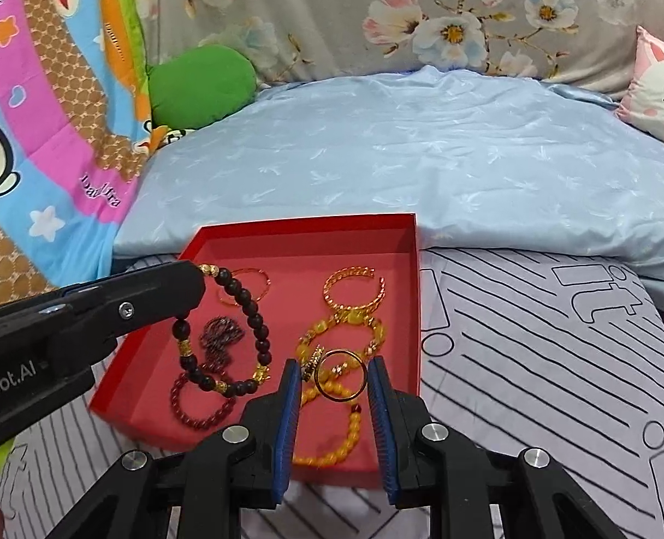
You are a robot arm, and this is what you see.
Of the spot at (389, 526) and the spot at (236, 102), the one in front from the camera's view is the spot at (389, 526).
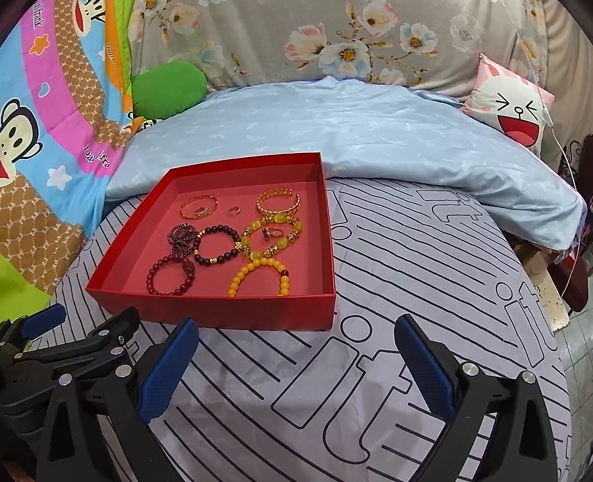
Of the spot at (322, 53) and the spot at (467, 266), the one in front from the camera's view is the spot at (467, 266).
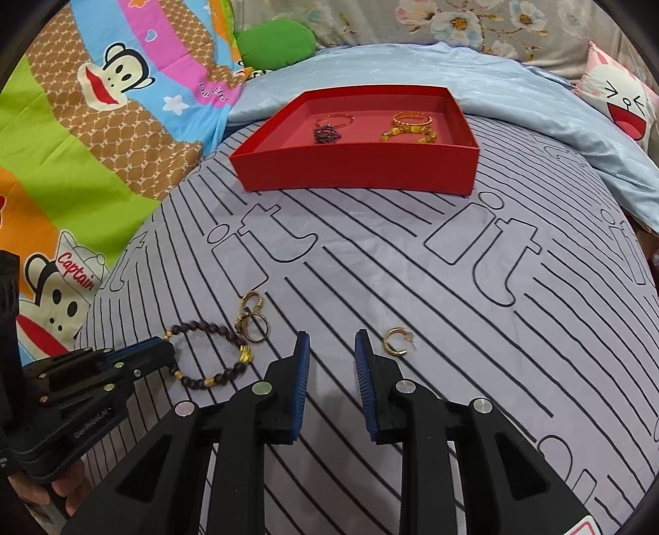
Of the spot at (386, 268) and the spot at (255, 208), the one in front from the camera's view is the spot at (386, 268).
